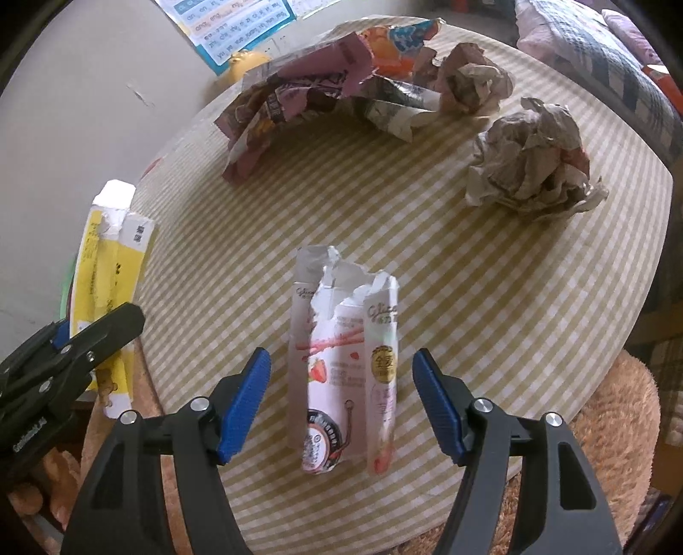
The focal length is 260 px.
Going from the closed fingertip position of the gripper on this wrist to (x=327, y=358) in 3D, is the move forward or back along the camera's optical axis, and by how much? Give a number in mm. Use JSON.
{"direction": "back", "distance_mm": 27}

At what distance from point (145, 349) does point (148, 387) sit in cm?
3.5

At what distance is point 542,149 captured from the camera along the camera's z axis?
0.285 feet

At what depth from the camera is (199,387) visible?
0.524 ft

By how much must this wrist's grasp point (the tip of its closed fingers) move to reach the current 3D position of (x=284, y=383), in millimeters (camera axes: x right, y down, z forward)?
(-35, 19, 14)

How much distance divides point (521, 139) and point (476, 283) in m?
0.082

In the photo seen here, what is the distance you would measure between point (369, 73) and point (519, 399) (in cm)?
21.0

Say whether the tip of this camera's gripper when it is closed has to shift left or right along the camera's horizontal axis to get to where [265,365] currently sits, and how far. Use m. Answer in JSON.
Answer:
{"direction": "left", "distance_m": 0.035}

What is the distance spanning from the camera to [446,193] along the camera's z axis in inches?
5.76

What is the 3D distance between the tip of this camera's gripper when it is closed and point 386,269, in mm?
55

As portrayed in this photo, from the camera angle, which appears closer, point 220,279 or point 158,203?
point 220,279

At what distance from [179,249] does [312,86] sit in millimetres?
177

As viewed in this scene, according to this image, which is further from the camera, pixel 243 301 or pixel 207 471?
pixel 243 301

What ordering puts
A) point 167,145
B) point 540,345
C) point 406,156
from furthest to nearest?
point 167,145 > point 406,156 > point 540,345

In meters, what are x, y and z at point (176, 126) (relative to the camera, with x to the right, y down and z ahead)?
(-0.423, -0.415, 0.476)

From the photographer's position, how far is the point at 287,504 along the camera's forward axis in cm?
12.0

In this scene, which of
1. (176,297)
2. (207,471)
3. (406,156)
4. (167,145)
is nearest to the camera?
(207,471)

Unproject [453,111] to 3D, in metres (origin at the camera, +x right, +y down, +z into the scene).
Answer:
(0.090, -0.142, 0.162)

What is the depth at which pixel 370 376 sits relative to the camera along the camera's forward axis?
0.099 m

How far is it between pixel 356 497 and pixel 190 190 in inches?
11.75

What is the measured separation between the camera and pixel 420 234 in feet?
0.471

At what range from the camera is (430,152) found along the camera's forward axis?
15.8cm

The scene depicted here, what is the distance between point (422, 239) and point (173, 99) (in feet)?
2.300

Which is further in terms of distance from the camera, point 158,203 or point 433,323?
point 158,203

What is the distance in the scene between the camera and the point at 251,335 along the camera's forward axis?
15.9cm

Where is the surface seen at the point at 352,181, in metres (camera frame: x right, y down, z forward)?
(0.007, -0.073, 0.168)

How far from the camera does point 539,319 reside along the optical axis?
0.110 meters
